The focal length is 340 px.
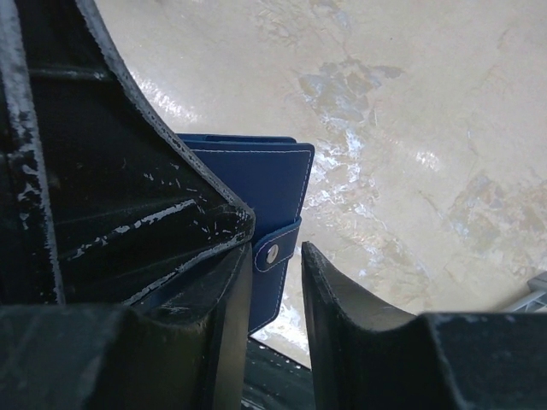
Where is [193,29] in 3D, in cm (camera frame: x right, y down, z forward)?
(-8.8, -18.4, 34.0)

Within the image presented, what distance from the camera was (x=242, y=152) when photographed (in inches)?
5.01

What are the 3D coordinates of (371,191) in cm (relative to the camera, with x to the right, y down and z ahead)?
(10.1, -2.0, 37.3)

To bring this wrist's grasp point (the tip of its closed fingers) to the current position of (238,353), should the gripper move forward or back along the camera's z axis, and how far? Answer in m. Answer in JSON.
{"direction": "back", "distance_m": 0.050}

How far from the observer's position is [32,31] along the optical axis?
0.063 m

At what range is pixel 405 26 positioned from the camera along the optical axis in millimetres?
367

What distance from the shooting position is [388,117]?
1.216 feet

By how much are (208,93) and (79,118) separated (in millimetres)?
291

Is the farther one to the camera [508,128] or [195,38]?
[508,128]

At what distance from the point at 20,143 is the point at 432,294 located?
415mm

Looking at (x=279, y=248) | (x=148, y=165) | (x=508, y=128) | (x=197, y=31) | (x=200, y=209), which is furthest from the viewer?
(x=508, y=128)

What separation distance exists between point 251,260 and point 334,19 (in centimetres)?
32.0

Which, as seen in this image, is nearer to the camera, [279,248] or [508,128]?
[279,248]

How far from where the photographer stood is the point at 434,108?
37.7 centimetres

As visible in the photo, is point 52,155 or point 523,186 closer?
point 52,155

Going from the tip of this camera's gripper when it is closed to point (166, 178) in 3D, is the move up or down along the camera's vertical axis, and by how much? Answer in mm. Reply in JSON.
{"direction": "up", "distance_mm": 27}

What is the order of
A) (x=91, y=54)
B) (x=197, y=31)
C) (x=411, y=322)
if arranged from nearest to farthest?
(x=411, y=322) → (x=91, y=54) → (x=197, y=31)

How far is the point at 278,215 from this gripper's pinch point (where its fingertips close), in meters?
0.017

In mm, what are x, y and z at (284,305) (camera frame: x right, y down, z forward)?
(4, 104, 369)

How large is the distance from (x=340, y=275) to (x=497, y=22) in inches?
16.96

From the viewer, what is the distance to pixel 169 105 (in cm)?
34.2

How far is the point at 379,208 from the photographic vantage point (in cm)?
37.6

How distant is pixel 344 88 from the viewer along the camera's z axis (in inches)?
14.28

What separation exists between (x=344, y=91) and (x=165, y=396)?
0.361 m

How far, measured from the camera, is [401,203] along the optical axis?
0.379m

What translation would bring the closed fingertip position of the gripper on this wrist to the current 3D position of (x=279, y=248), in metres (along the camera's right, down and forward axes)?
(0.001, 0.001, 0.015)
